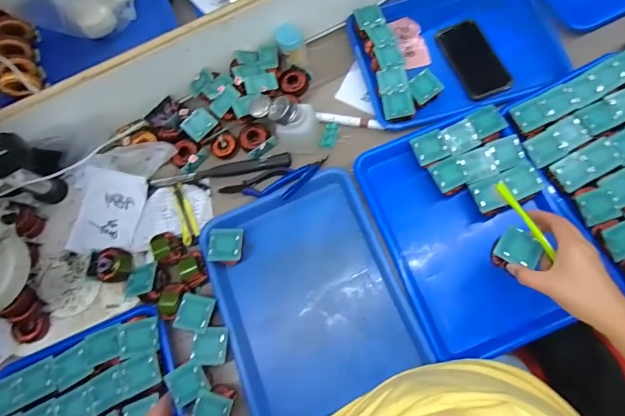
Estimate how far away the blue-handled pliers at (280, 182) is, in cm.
60.3
